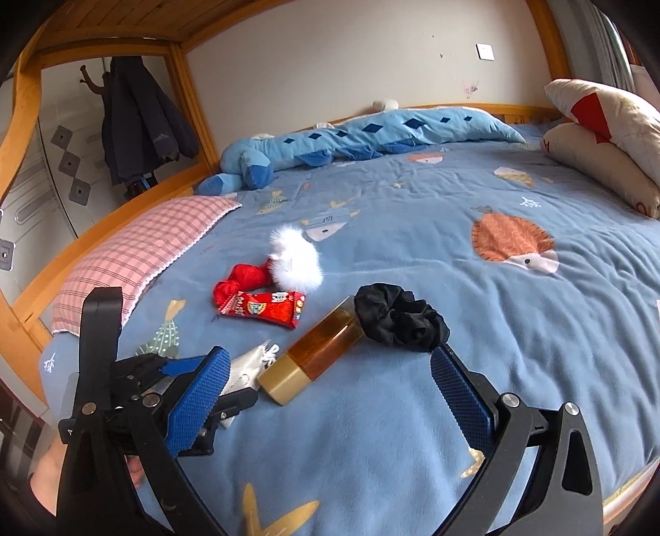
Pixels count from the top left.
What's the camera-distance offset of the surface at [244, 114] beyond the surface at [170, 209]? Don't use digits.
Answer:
forty-three centimetres
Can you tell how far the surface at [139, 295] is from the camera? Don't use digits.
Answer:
forty centimetres
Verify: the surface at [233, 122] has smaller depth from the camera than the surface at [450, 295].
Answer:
nope
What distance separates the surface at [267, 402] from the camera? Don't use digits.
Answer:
twenty-one centimetres
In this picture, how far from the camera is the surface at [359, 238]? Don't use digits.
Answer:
forty-one centimetres
